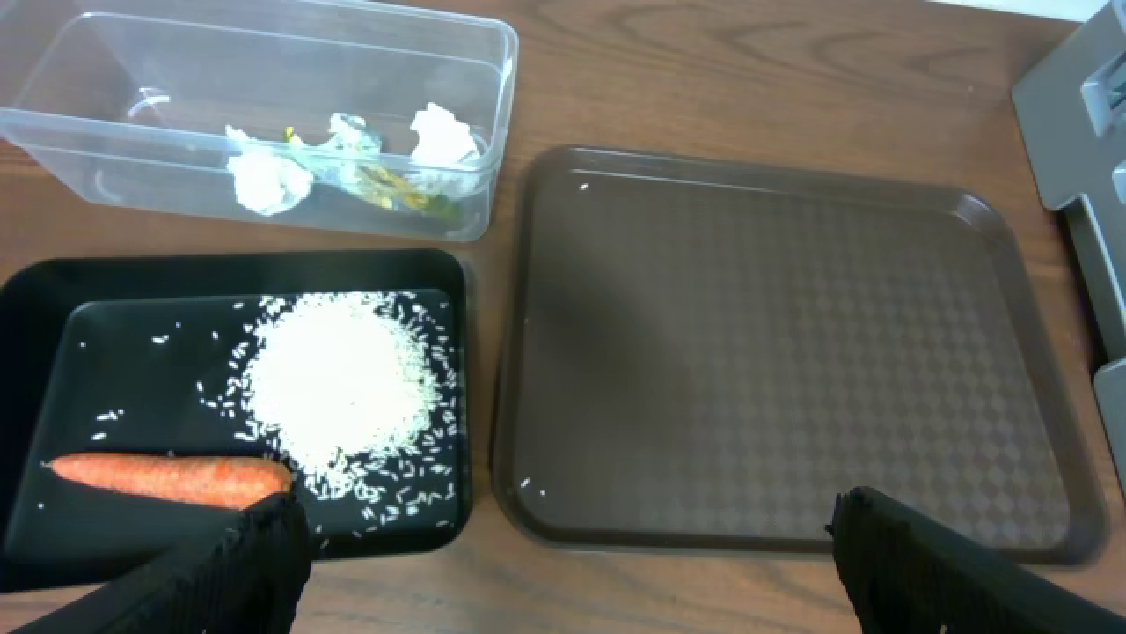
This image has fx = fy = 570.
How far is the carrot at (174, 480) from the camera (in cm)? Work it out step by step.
Physical size ≈ 13.3 cm
Edge pixels: (60, 476), (288, 485)
Apparent size = √((288 - 60)² + (485 - 476)²) = 228 px
Distance from the camera = focal length · physical size / apparent size = 570 · 13.3 / 228 = 33.2 cm
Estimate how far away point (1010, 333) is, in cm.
44.3
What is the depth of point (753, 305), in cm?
43.0
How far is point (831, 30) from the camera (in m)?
0.577
